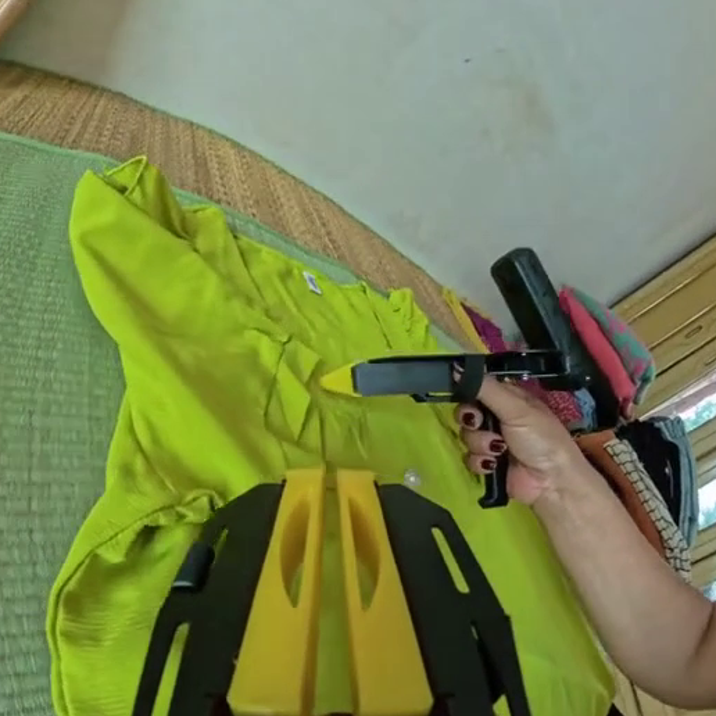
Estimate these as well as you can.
farther one between the spot at column 58, row 339 and the spot at column 4, row 630:
spot at column 58, row 339
the spot at column 77, row 285 observed depth (cm):
25
the spot at column 321, row 433/the spot at column 455, row 271 farther from lens:
spot at column 455, row 271
